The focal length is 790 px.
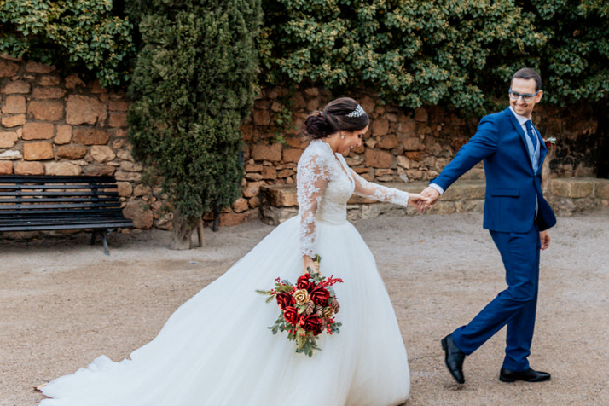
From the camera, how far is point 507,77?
1061 centimetres

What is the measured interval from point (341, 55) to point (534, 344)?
547 cm

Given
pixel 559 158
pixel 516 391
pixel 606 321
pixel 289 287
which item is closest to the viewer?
pixel 289 287

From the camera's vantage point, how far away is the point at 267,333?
3632mm

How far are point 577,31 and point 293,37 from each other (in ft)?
15.6

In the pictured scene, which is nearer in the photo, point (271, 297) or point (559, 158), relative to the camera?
point (271, 297)

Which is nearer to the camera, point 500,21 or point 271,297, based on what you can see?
point 271,297

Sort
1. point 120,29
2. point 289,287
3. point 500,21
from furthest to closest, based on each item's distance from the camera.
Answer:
point 500,21 > point 120,29 > point 289,287

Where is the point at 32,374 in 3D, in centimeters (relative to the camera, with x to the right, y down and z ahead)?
(-146, 92, 474)

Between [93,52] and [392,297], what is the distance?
418cm

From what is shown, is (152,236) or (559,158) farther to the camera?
(559,158)

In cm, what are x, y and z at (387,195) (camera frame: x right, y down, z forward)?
(44, -4, 417)

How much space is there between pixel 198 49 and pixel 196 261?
2144 millimetres

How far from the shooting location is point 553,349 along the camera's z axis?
5.06 metres

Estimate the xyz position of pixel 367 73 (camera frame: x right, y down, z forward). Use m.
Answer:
(0.80, -1.64, 9.87)

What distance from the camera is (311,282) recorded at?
363cm

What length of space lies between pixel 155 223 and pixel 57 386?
5.42 m

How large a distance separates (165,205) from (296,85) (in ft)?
7.99

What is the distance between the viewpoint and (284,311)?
11.6 feet

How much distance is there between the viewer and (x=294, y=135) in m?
10.5

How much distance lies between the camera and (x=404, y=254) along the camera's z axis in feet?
27.8

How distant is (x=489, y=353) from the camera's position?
16.5ft

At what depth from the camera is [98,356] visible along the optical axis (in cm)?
502
